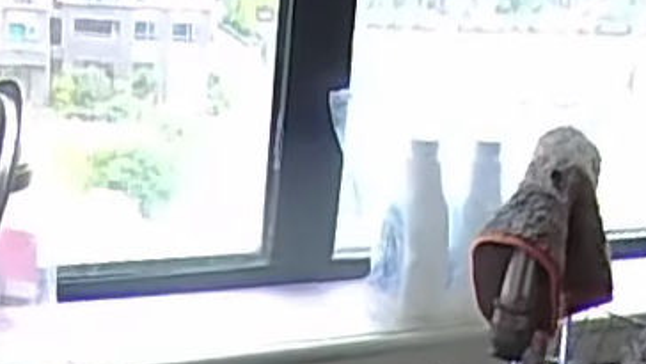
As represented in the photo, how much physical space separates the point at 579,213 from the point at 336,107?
322mm

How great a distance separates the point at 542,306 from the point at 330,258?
1.386 feet

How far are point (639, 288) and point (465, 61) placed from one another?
1.009 feet

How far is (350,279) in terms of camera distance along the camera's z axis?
3.601ft

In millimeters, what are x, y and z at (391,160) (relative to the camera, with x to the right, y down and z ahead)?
(67, -21, 1072)

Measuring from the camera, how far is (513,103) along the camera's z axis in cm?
115.6

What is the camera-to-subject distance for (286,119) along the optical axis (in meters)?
1.008

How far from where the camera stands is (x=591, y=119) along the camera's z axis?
1230 mm

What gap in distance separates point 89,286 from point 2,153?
1.414ft

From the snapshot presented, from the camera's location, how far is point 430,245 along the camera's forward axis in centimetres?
101.7

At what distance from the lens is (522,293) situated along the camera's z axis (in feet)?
2.268

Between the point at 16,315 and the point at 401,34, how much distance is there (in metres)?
0.422

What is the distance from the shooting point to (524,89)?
1158 mm

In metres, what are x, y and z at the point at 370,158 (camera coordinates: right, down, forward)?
(0.045, -0.022, 1.057)

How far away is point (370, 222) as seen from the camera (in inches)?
42.63

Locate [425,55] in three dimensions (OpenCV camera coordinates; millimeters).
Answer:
(97, -120, 1046)

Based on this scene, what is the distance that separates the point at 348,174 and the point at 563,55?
280 millimetres

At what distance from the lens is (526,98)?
1.168 meters
